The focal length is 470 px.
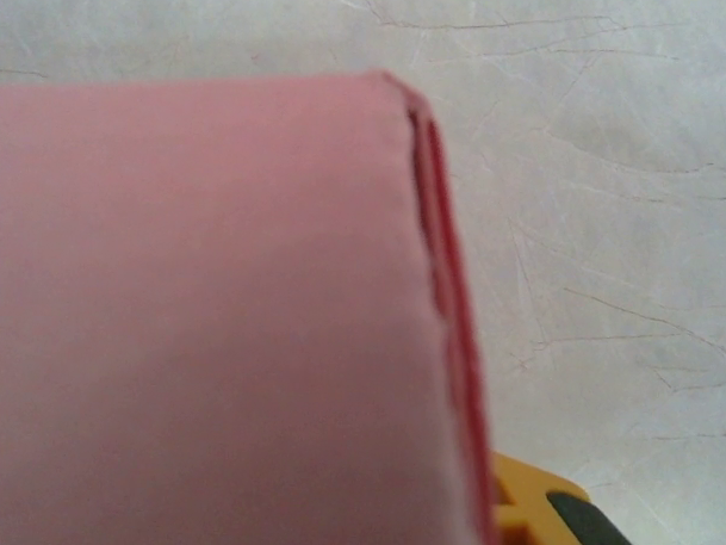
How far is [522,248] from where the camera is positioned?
5.31 inches

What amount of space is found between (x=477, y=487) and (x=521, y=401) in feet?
0.209

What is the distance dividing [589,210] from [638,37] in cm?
6.2

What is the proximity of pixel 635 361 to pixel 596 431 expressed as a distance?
0.023 meters

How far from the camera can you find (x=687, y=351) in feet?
0.450

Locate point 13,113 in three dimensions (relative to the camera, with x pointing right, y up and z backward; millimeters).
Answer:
(-94, 43, -124)

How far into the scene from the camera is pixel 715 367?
0.451ft

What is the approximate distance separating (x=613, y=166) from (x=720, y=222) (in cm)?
3.8

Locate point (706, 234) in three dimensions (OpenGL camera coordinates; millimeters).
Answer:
(106, 12, -143)

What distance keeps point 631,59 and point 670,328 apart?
86mm

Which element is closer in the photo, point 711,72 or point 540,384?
point 540,384

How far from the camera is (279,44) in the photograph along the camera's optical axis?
0.441 feet

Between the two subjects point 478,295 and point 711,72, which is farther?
point 711,72

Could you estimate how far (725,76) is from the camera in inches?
5.99

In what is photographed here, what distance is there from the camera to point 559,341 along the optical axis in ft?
0.435

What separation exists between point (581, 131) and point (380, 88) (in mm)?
63

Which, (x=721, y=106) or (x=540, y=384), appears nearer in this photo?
(x=540, y=384)

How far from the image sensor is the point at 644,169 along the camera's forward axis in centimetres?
14.4

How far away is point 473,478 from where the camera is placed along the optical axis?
2.79 inches

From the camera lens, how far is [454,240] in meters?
0.133

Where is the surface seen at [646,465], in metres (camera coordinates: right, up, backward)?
(0.079, -0.054, -0.131)
